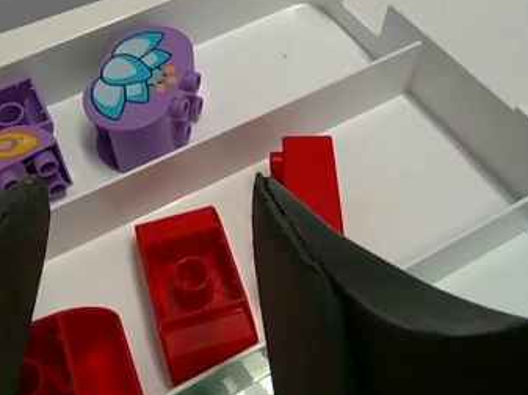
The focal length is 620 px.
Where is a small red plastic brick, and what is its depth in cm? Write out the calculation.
Location: (202, 314)
Opposite edges: (152, 306), (242, 282)
Apparent size = √((242 − 152)² + (306 − 282)²) = 93 px
Real size ≈ 3.3 cm
Distance from the camera = focal length × real size ÷ apparent size = 620 × 3.3 ÷ 93 = 22.0 cm
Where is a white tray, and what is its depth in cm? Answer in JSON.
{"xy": [461, 188], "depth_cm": 25.2}
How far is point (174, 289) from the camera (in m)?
0.218
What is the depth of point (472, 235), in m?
0.213
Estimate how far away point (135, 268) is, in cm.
24.3
